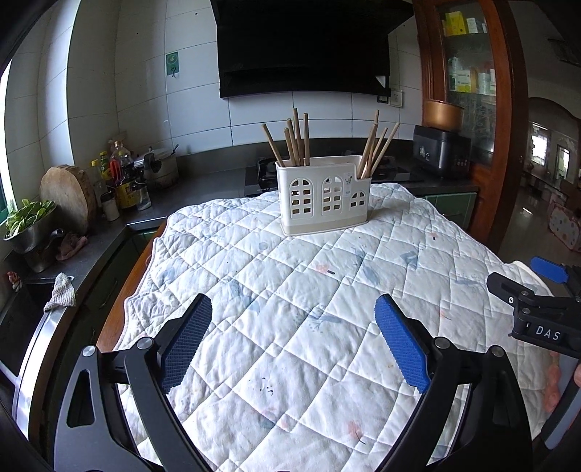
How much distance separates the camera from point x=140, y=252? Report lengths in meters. Approximately 0.696 m
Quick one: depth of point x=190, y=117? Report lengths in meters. Approximately 0.952 m
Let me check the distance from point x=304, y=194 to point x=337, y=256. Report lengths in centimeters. Approximately 13.2 cm
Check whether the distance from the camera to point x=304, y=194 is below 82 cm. Yes
